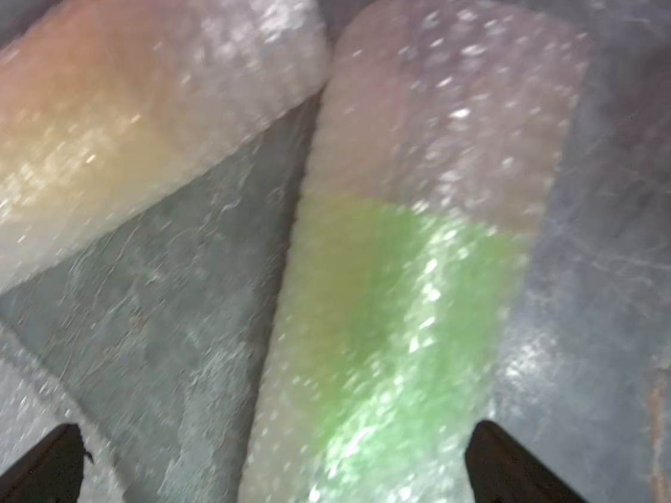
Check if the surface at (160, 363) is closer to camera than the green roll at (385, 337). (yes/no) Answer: no
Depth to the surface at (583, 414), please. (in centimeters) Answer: 22.8 centimeters
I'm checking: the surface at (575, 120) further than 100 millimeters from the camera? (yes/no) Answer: yes
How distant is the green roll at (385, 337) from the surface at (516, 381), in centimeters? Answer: 11.7 centimeters
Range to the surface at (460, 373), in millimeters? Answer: 149 millimeters
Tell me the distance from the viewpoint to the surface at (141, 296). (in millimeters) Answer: 224 millimeters
